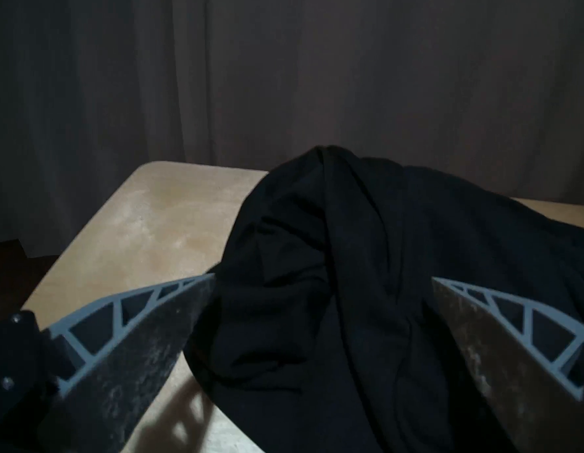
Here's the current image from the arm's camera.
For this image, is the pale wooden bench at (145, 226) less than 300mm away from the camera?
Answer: yes
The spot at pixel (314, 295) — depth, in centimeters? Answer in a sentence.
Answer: Along the camera's viewing axis, the spot at pixel (314, 295) is 14.9cm out.
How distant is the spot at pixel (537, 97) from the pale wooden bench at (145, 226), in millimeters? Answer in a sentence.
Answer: Taking depth into account, the pale wooden bench at (145, 226) and the spot at pixel (537, 97) are 961mm apart.
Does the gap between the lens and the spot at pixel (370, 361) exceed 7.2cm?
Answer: yes
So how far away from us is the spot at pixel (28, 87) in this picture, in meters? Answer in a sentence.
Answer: The camera sees the spot at pixel (28, 87) at a depth of 0.778m.
